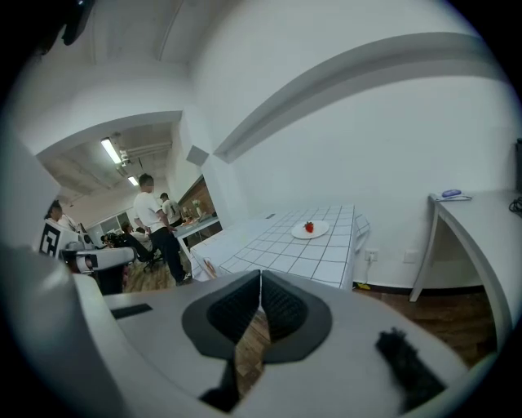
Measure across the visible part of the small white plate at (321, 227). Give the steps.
True size ≈ 15.3 cm
Edge pixels: (291, 233), (329, 225)
Size in the image = √((329 - 291)² + (233 - 225)²) = 39 px
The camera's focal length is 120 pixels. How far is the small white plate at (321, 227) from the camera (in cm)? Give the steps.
Distance from the camera = focal length · true size / size in the image = 120 · 15.3 / 39 = 47.1 cm
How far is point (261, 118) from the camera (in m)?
0.795
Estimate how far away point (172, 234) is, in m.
1.511
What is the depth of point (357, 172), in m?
0.548
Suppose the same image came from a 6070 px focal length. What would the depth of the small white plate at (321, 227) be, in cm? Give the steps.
Distance from the camera = focal length · true size / size in the image = 6070 · 15.3 / 39 = 2381.3 cm
